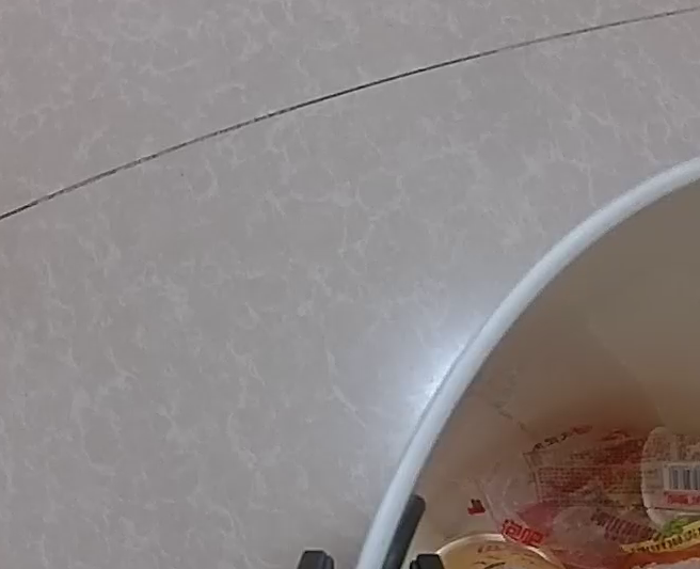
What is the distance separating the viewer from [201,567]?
0.373 m

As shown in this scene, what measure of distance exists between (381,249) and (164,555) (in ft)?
0.626

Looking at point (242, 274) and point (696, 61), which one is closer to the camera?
point (242, 274)

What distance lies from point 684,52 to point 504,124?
142mm

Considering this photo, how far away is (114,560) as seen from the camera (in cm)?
37.3

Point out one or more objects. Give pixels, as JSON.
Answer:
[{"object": "red snack wrapper", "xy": [581, 468]}]

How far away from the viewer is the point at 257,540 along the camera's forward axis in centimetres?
37.8

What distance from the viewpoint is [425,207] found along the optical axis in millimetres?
440

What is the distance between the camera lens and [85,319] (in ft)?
1.366

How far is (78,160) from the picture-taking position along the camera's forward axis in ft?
1.477

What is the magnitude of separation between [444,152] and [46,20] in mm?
270

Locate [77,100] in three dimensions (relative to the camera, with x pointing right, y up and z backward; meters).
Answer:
(-0.162, 0.113, -0.465)

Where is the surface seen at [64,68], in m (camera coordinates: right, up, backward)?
(-0.175, 0.137, -0.473)

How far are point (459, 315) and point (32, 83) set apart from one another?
29.4cm

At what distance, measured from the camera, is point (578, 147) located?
455mm

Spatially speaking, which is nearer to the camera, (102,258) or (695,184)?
(695,184)

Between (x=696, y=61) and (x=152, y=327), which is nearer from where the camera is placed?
(x=152, y=327)

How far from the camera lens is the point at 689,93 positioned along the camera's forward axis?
1.548 feet
